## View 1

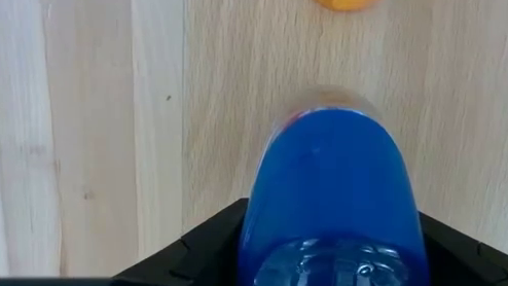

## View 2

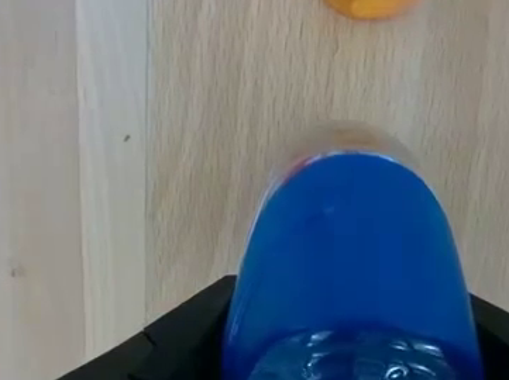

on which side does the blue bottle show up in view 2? Right
